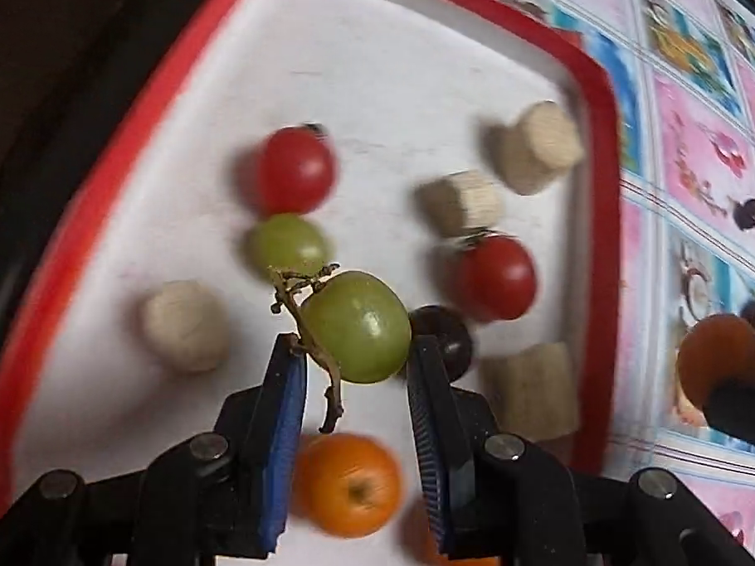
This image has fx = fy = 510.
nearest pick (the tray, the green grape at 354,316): The green grape.
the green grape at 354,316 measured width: 0.021 metres.
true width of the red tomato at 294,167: 0.028 metres.
